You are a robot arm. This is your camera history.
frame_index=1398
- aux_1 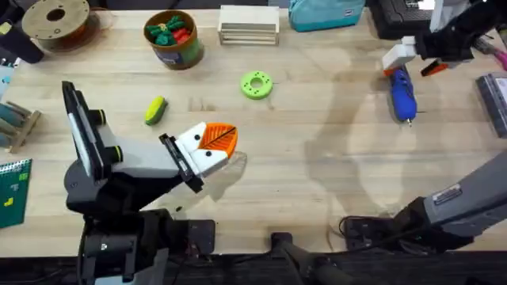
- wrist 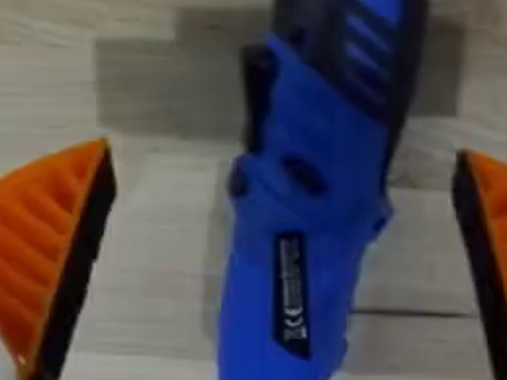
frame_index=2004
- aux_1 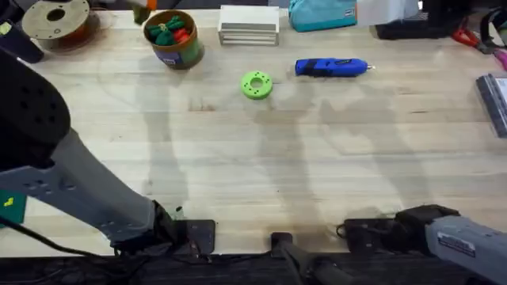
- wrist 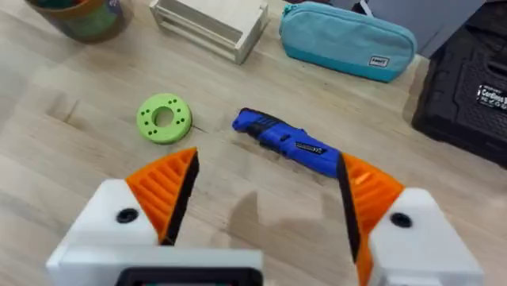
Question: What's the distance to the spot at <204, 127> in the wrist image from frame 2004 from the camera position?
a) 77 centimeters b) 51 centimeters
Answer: b)

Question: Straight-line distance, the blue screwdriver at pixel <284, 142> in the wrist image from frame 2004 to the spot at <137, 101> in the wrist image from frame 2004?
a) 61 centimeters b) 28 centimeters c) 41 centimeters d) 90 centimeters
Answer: b)

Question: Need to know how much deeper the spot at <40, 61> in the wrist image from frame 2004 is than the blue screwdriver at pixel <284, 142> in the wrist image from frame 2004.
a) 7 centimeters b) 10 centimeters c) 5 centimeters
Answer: b)

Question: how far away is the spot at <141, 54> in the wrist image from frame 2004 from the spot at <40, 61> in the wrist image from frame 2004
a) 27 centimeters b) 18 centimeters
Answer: b)

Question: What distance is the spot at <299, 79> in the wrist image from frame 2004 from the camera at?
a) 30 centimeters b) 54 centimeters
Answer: b)

